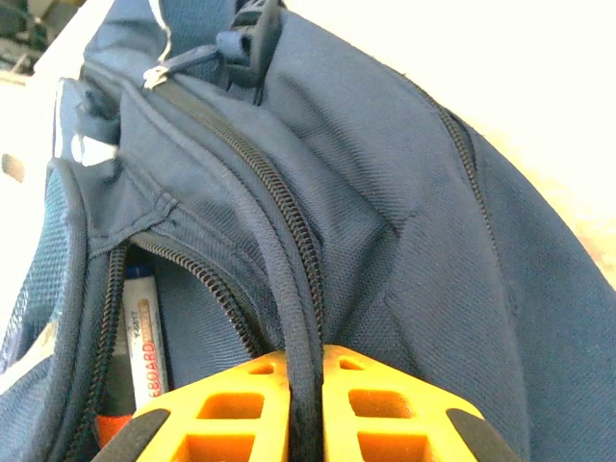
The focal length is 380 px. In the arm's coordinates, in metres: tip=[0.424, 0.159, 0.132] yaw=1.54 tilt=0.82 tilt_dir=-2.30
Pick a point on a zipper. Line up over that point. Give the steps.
Zipper: at (260, 183)
Where the gripper would land: (353, 347)
Gap right in the picture ~ -0.012 m
Gap up in the picture ~ 0.046 m
Picture right, in the arm's axes = (cos(yaw), sin(yaw)) = (cos(1.54), sin(1.54)) = (0.031, 1.000)
Picture up, in the arm's axes = (-sin(yaw), cos(yaw)) = (-1.000, 0.031)
Move = gap right * picture right + gap up * picture up = -0.012 * (0.031, 1.000) + 0.046 * (-1.000, 0.031) = (-0.046, -0.011) m
Goal = tip + move = (0.424, 0.159) + (-0.046, -0.011) = (0.378, 0.148) m
Distance to move = sqrt((-0.046)**2 + (-0.011)**2) = 0.047 m
Already lined up (within 0.02 m)? 0.047 >= 0.02, so no
